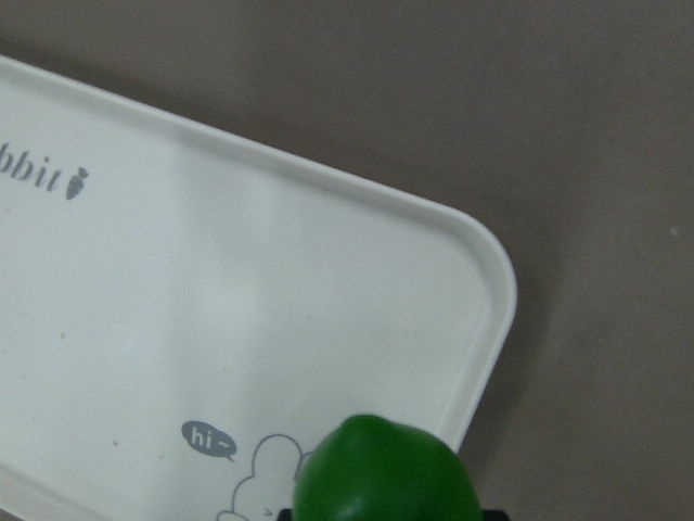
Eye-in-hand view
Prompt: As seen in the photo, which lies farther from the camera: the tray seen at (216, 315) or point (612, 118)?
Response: the tray seen at (216, 315)

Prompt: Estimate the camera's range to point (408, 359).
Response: 207 mm

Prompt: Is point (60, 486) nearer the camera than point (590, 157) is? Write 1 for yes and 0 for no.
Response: 0

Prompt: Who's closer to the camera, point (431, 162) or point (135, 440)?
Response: point (431, 162)

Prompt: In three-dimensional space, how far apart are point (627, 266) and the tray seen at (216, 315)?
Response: 168 mm

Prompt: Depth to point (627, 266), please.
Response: 185 mm

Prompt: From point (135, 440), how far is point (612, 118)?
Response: 249 mm

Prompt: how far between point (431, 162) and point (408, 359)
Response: 80 mm

